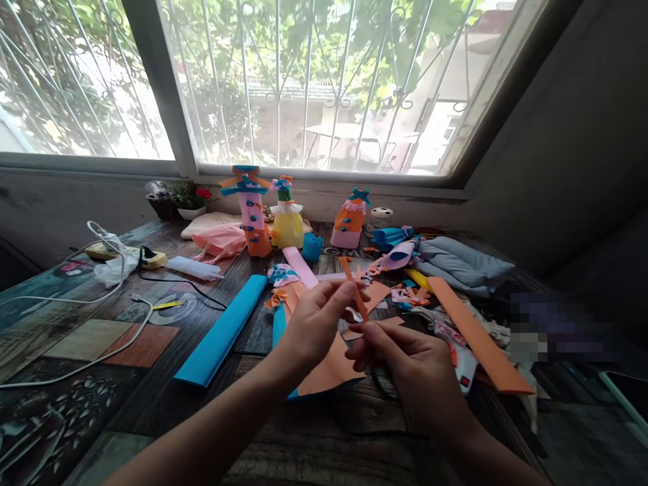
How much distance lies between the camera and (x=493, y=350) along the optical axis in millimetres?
342

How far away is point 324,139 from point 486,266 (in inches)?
124.27

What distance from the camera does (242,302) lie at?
39.2 centimetres

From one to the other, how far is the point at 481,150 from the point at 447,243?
390 millimetres

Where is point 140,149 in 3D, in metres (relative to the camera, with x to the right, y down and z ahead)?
(-2.341, -1.594, 2.455)

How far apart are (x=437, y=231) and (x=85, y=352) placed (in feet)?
3.19

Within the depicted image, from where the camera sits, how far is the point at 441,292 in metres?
0.45

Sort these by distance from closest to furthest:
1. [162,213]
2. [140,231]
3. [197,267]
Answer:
[197,267]
[140,231]
[162,213]

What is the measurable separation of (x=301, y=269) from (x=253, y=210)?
220 millimetres

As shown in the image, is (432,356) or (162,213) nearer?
(432,356)

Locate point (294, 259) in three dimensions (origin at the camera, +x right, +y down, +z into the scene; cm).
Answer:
(-8.0, 5.7, 55.4)

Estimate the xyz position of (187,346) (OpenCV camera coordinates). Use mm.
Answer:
(-223, 225, 327)

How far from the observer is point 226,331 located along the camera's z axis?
1.105 ft

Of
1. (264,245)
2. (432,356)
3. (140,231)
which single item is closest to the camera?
(432,356)

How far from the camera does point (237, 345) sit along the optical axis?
0.33 meters

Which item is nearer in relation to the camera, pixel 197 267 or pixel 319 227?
pixel 197 267

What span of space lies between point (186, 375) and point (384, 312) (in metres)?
0.35

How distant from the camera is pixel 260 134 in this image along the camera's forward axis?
366.5 cm

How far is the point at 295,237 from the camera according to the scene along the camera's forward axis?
599mm

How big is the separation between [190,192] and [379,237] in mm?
687

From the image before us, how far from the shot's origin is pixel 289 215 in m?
0.56

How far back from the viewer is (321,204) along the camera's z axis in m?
0.82

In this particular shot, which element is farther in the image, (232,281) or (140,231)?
(140,231)
